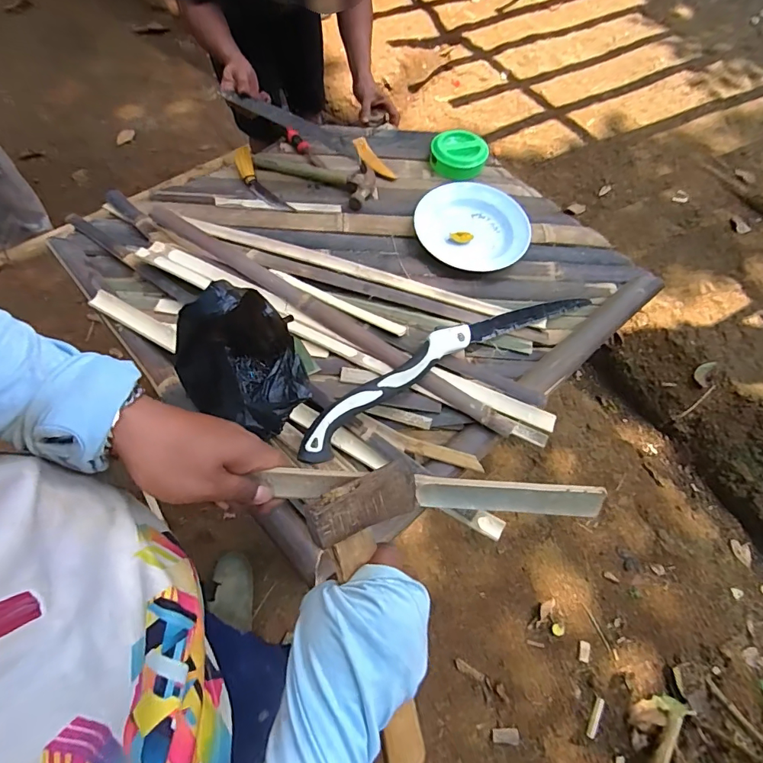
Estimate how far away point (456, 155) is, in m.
0.965
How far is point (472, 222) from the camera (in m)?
0.871
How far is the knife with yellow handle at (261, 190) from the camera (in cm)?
91.5
